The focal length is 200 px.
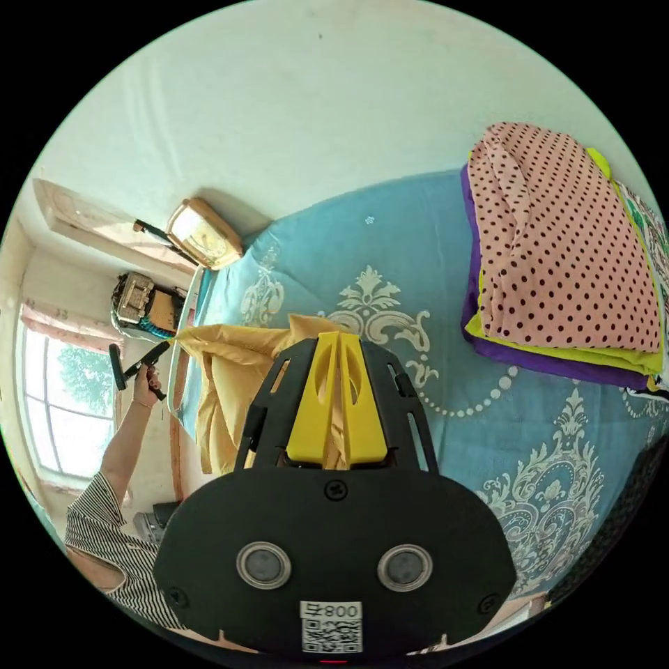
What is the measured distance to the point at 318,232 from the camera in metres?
0.454

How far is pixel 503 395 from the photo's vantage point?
0.196 metres

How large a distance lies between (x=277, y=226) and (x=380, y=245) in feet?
1.372

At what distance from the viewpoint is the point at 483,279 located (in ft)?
0.543

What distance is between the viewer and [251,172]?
1.294 ft

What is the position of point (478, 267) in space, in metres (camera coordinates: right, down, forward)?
(0.191, -0.094, 0.205)

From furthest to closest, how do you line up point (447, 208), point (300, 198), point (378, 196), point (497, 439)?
point (300, 198), point (378, 196), point (447, 208), point (497, 439)

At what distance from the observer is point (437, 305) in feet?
0.895

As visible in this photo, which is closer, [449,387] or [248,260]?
[449,387]

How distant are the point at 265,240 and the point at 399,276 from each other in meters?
0.505

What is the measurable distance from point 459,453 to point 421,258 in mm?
308

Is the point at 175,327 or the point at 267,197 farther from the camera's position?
the point at 175,327

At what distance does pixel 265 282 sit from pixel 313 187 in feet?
1.003

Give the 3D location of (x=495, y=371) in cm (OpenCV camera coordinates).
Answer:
(22.1, 4.3, 21.0)

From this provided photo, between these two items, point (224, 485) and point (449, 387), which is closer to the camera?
point (224, 485)

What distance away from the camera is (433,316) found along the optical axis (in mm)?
274

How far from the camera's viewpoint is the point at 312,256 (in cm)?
44.7

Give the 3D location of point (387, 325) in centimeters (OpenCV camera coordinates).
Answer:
(9.0, -2.2, 31.4)

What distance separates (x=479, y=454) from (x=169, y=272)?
2157 mm

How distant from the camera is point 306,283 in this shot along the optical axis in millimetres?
437

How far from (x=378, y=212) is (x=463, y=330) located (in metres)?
0.300

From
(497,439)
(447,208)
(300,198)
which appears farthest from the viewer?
(300,198)

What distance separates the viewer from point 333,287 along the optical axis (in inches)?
15.41
